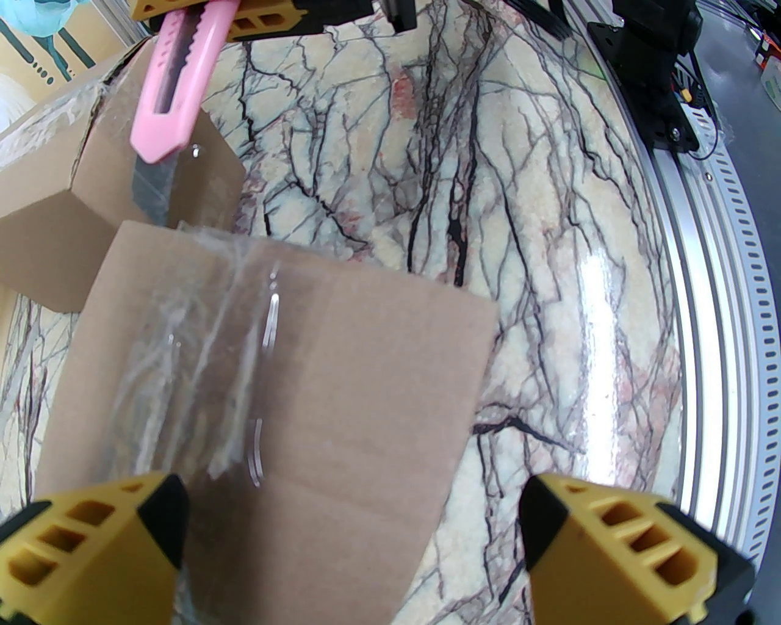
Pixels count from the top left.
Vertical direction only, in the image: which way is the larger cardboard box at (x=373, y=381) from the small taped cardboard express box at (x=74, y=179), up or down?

Down

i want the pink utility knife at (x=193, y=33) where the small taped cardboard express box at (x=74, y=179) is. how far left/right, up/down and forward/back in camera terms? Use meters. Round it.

0.08m left, 0.04m down and 0.04m forward

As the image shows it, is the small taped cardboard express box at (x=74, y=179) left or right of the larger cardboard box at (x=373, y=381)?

Left

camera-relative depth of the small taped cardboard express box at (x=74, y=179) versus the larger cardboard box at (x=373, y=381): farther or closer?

Farther

